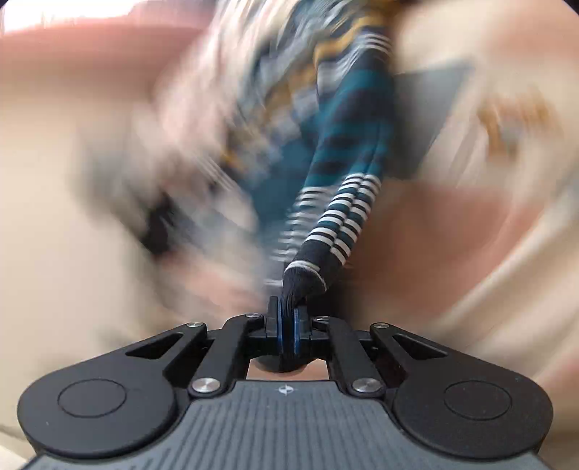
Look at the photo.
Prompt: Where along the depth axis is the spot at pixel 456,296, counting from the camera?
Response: Approx. 7.8in

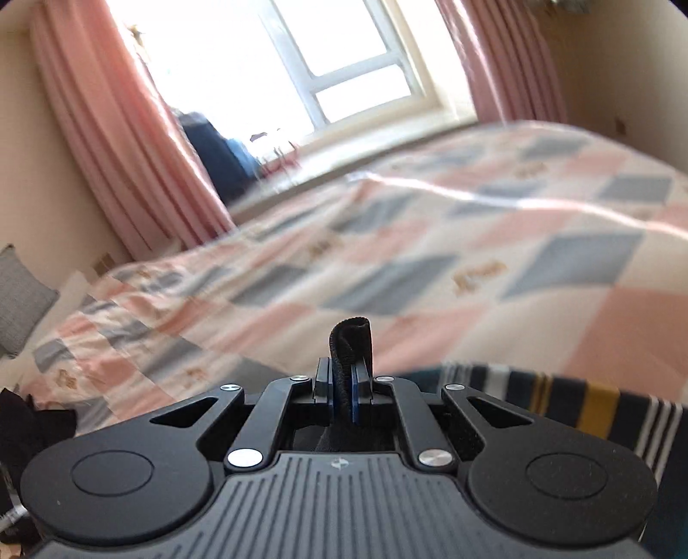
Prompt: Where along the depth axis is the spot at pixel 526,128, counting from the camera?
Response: Approx. 28.6in

